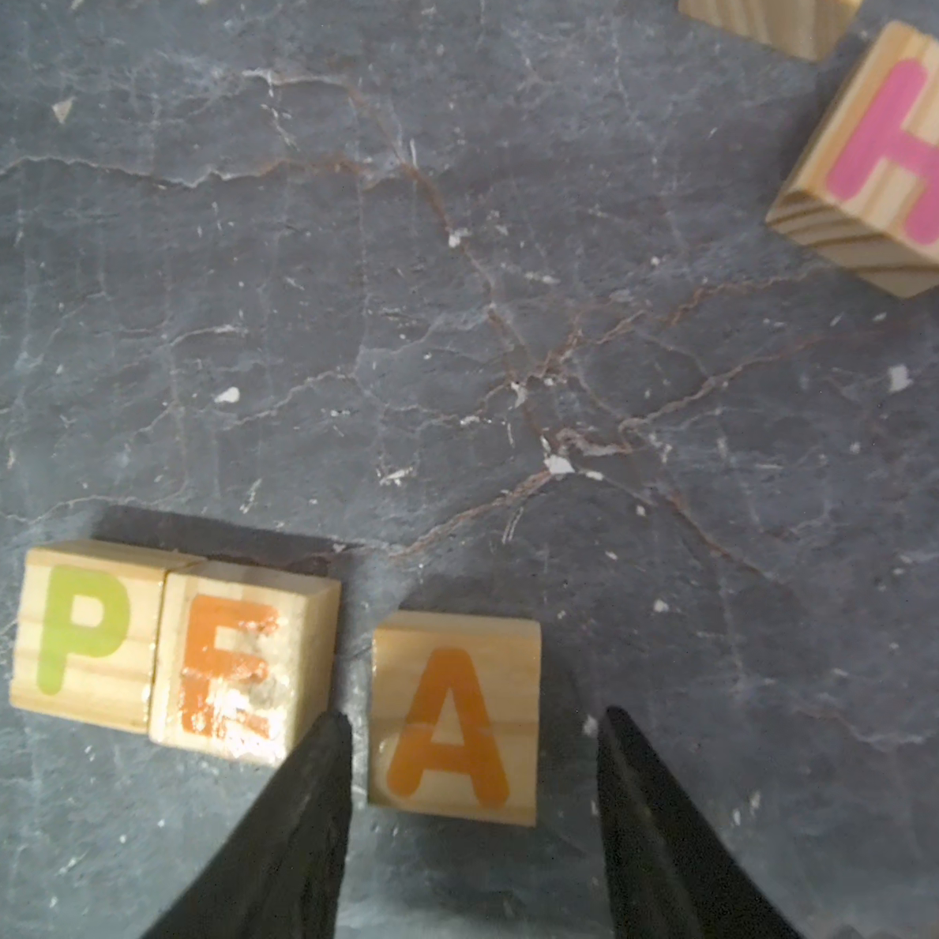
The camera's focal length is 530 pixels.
### In an upside-down mirrored copy of this picture, flipped only top to bottom, which half holds the cube near 249,621: left or right?
left

### If horizontal pixel positions are counted from the image's left edge, is the cube near 249,621's value larger or smaller than the gripper's?
smaller

### For someone facing the lens head-on, which arm, left or right, would have to reach across their body to touch the sign block near 91,591?
left

